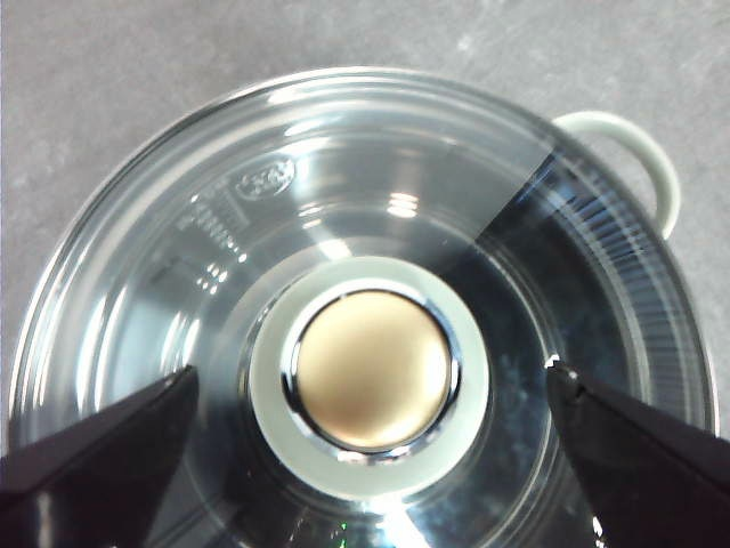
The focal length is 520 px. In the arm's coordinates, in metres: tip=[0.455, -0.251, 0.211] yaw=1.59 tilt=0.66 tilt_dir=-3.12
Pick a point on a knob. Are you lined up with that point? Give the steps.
Knob: at (371, 368)
Spot straight below the gripper: (373, 382)
Offset right in the image ≈ -0.001 m
Offset up in the image ≈ 0.004 m
Image right, in the arm's axes = (cos(yaw), sin(yaw)) = (cos(1.59), sin(1.59)) = (-0.019, 1.000)
Image up, in the arm's axes = (-sin(yaw), cos(yaw)) = (-1.000, -0.019)
Move = offset right × image right + offset up × image up = -0.001 × (-0.019, 1.000) + 0.004 × (-1.000, -0.019) = (-0.004, -0.001) m
New position = tip + move = (0.455, -0.251) + (-0.004, -0.001) = (0.451, -0.252) m
Length of the move = √((-0.004)² + (-0.001)²) = 0.004 m
Lined up (within 0.02 m)? 0.004 < 0.02, so yes
